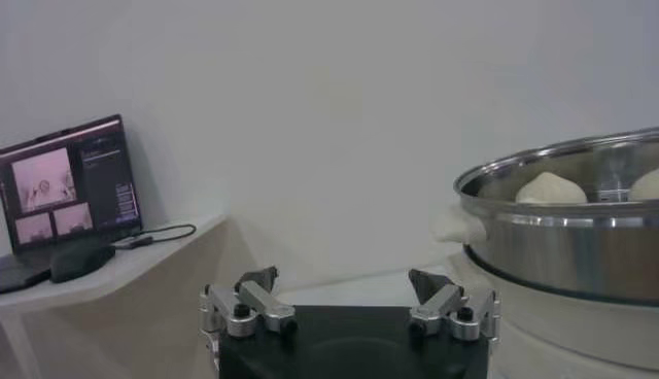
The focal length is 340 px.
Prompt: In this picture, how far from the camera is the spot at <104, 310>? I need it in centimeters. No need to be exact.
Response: Its depth is about 83 cm.

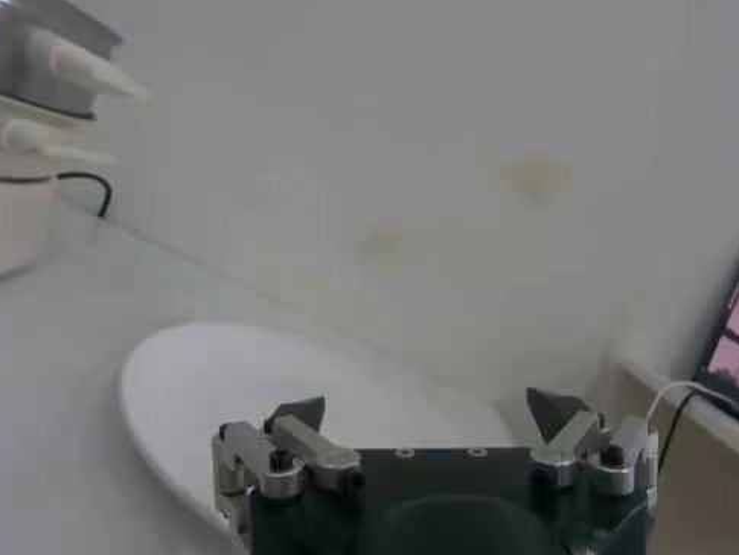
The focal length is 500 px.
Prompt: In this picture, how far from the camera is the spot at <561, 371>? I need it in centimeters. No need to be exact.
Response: Its depth is about 74 cm.

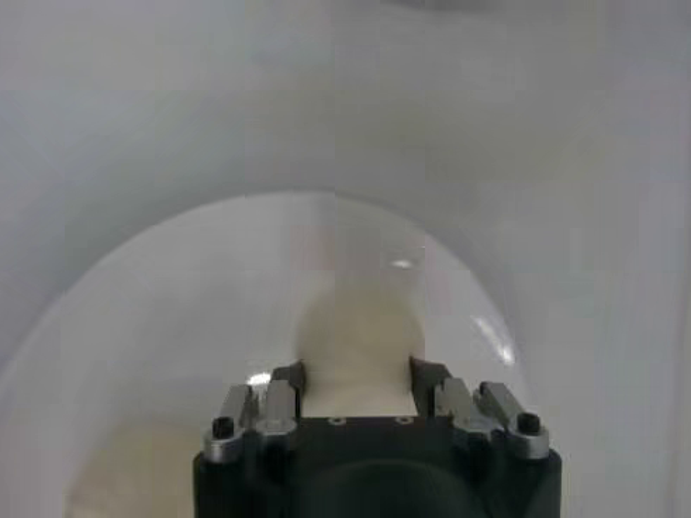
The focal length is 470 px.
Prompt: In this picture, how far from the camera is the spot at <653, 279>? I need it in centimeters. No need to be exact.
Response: Its depth is about 37 cm.

